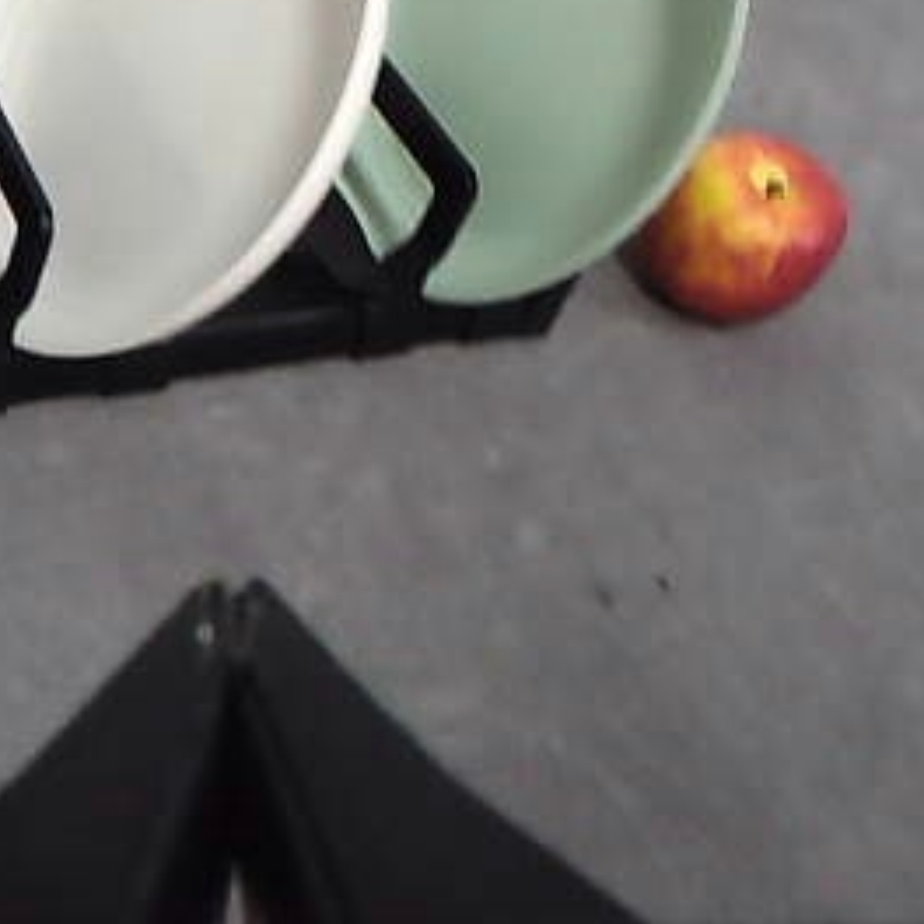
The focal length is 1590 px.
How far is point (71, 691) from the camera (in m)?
0.45
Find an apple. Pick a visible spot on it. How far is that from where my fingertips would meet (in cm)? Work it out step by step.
Where the fingertips would meet: at (241, 696), depth ≈ 12.3 cm
Apple: at (750, 225), depth ≈ 61.2 cm
Forward = object depth − fingertip depth = 61.2 − 12.3 = 48.9 cm
Right of the fingertips ≈ 20.0 cm
Down from the fingertips ≈ -6.4 cm
Distance = √(forward² + right² + down²) = √(48.9² + 20.0² + (-6.4)²) = 53.2 cm
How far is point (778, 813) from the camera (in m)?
0.48
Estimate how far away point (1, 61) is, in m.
0.56
